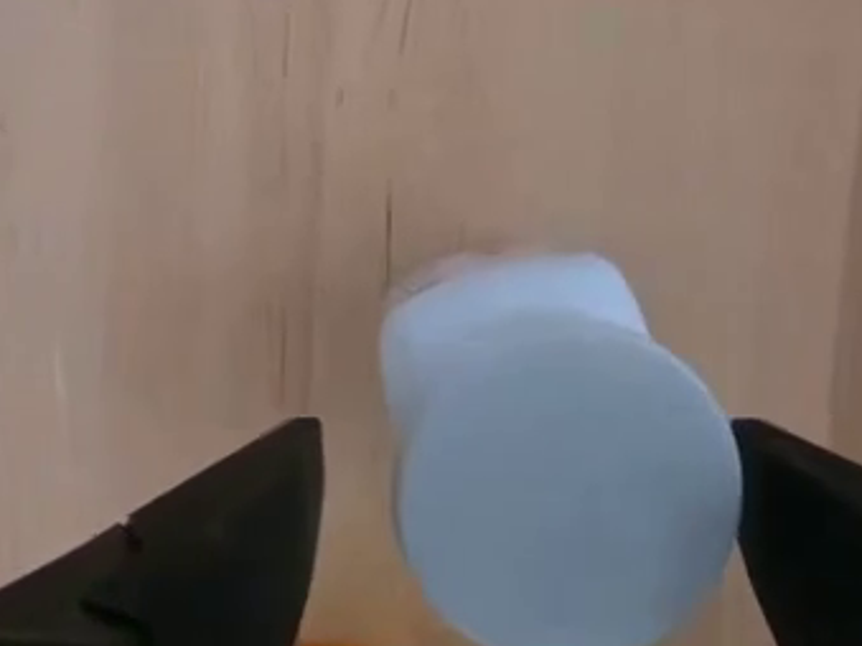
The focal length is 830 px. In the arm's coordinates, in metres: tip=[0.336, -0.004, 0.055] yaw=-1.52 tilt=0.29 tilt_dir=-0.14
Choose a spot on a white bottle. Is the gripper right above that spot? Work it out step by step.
White bottle: pixel (568, 469)
Spot straight below the gripper: (536, 447)
Error right in the image: about 0.000 m
Error up in the image: about 0.002 m
Image right, in the arm's axes = (cos(yaw), sin(yaw)) = (cos(-1.52), sin(-1.52)) = (0.051, -0.999)
Image up, in the arm's axes = (-sin(yaw), cos(yaw)) = (0.999, 0.051)
Move = error right * image right + error up * image up = 0.000 * (0.051, -0.999) + 0.002 * (0.999, 0.051) = (0.002, 0.000) m
Target = tip + move = (0.336, -0.004) + (0.002, 0.000) = (0.338, -0.004) m
Length of the move = sqrt(0.002^2 + 0.000^2) = 0.002 m
Lined up (within 0.02 m)? 0.002 < 0.02, so yes
